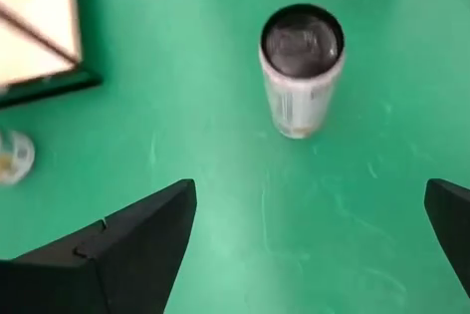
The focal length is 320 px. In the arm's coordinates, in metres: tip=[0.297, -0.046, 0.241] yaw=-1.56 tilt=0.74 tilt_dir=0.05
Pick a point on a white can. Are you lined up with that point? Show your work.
White can: at (300, 69)
Going straight down, the gripper lands at: (303, 244)
Gap right in the picture: about -0.002 m
Gap up in the picture: about 0.096 m
Picture right, in the arm's axes = (cos(yaw), sin(yaw)) = (cos(-1.56), sin(-1.56)) = (0.011, -1.000)
Picture up, in the arm's axes = (-sin(yaw), cos(yaw)) = (1.000, 0.011)
Move = gap right * picture right + gap up * picture up = -0.002 * (0.011, -1.000) + 0.096 * (1.000, 0.011) = (0.096, 0.003) m
Target = tip + move = (0.297, -0.046) + (0.096, 0.003) = (0.393, -0.043) m
Distance to move = sqrt(0.096^2 + 0.003^2) = 0.096 m
Lined up (within 0.02 m)? 0.096 >= 0.02, so no
